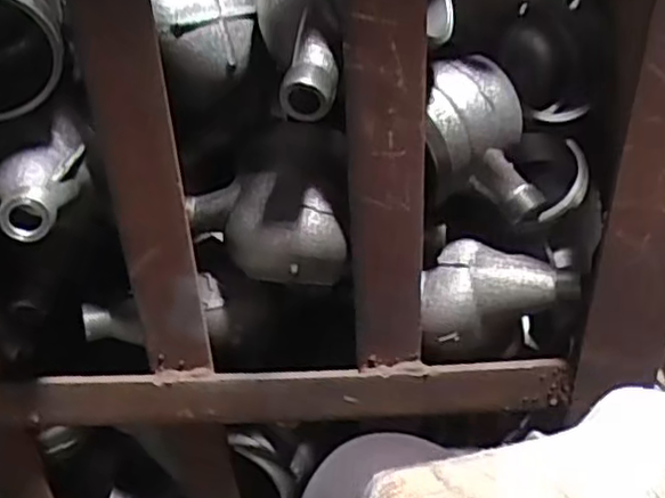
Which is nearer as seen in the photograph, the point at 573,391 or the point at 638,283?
the point at 638,283

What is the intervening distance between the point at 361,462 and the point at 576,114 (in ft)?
0.850

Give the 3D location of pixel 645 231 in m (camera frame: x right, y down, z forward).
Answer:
(0.166, -0.009, 0.410)

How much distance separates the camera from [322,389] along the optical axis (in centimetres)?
48.1

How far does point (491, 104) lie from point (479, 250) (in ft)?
0.294

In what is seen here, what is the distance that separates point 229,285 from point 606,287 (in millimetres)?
220

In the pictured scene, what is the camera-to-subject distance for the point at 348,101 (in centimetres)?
38.4

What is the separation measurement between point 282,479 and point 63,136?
0.281m

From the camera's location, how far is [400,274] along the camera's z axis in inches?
17.33

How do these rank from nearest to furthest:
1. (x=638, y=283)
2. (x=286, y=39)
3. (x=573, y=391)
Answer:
1. (x=286, y=39)
2. (x=638, y=283)
3. (x=573, y=391)

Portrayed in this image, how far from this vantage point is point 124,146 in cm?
39.5

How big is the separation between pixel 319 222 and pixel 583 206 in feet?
0.604

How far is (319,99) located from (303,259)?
0.329 feet

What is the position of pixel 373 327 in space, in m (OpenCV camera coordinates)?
(0.025, 0.048, 0.464)

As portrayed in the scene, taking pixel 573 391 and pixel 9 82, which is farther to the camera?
pixel 573 391

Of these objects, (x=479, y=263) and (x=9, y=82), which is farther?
(x=479, y=263)

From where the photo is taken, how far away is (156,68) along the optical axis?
14.55 inches

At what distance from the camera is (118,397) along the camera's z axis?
1.587 feet

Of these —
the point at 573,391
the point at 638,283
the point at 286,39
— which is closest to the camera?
the point at 286,39

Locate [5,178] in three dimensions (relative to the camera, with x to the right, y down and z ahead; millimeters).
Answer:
(-161, -35, 373)

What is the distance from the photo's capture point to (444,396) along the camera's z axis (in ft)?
1.588

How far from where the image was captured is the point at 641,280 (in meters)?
0.428

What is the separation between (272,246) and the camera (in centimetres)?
42.0
